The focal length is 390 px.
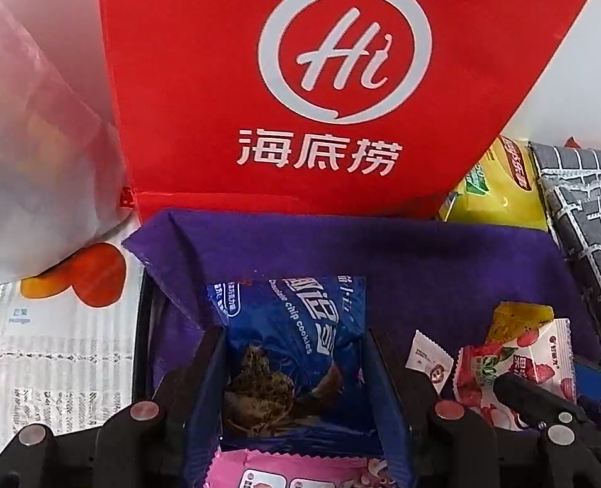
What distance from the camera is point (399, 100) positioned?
0.189 metres

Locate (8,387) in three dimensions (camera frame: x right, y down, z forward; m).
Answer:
(-0.182, 0.091, 0.179)

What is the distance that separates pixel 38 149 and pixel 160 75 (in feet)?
0.273

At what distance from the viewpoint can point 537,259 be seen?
29.3cm

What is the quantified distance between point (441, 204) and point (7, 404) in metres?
0.330

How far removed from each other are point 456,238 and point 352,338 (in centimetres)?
20.5

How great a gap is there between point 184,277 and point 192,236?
0.096ft

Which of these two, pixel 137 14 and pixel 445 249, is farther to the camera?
pixel 445 249

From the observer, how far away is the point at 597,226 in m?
0.327

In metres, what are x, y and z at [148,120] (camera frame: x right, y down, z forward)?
(-0.078, -0.063, 0.180)

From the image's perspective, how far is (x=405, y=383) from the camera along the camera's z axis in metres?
0.084

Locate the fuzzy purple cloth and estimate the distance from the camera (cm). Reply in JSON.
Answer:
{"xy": [428, 268], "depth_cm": 28.6}

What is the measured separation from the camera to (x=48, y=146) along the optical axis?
0.178 metres

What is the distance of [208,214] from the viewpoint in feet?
0.787

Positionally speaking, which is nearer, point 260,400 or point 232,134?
point 260,400

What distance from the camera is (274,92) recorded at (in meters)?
0.179

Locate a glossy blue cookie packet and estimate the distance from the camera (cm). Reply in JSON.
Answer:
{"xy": [296, 337], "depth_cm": 10.8}

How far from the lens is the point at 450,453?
0.062 metres

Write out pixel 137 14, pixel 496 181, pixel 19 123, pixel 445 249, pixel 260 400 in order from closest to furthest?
pixel 260 400 → pixel 137 14 → pixel 19 123 → pixel 445 249 → pixel 496 181
